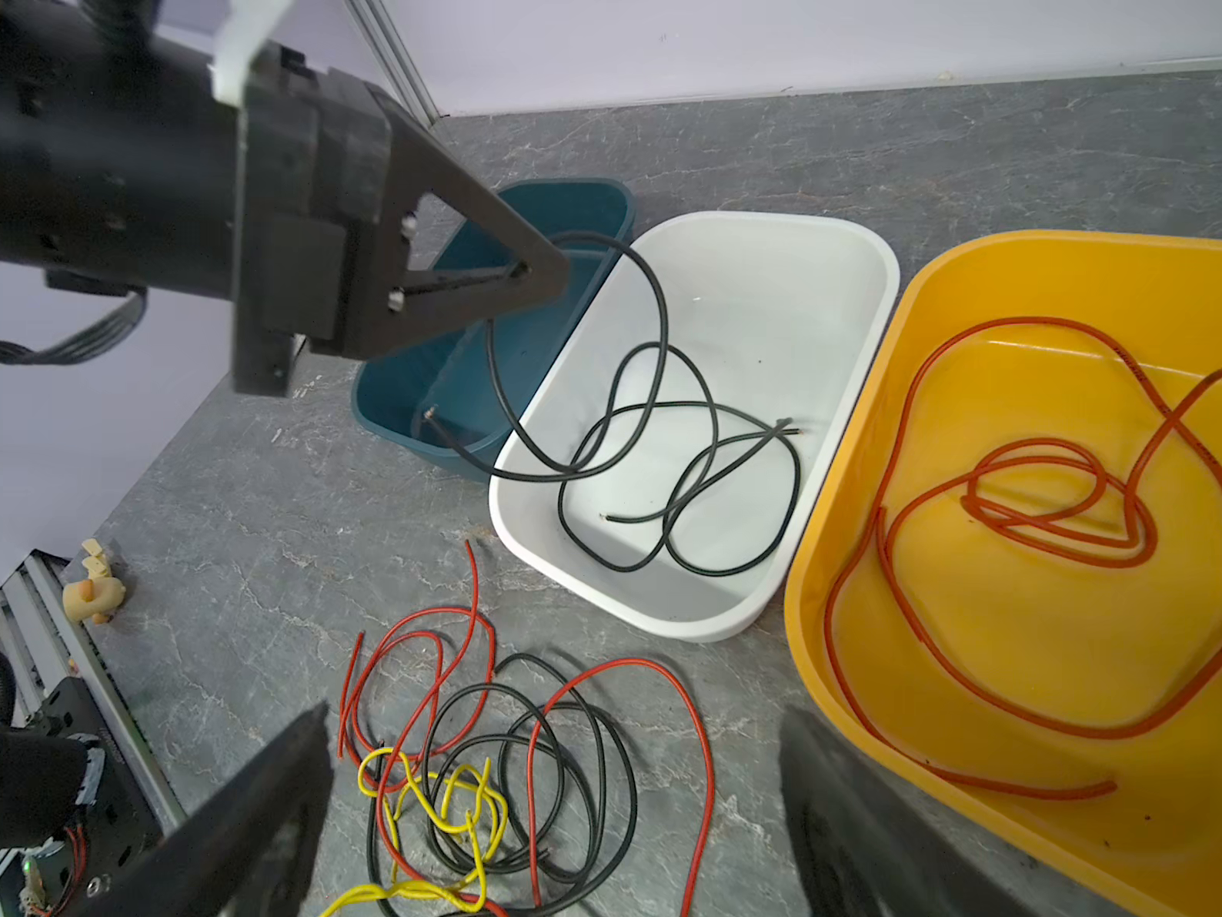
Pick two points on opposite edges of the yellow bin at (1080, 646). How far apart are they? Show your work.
Actual size ≈ 24.5 cm
Opposite edges: (1034, 231), (1034, 855)
Size in the image = 855 − 231 = 624 px
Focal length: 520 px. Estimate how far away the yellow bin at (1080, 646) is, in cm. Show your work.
Distance = focal length × actual size / size in the image = 520 × 24.5 / 624 = 20.4 cm
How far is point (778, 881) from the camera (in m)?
0.220
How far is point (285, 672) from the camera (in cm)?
37.1
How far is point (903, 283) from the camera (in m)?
0.335
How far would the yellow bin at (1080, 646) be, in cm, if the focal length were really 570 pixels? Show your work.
Distance = focal length × actual size / size in the image = 570 × 24.5 / 624 = 22.4 cm
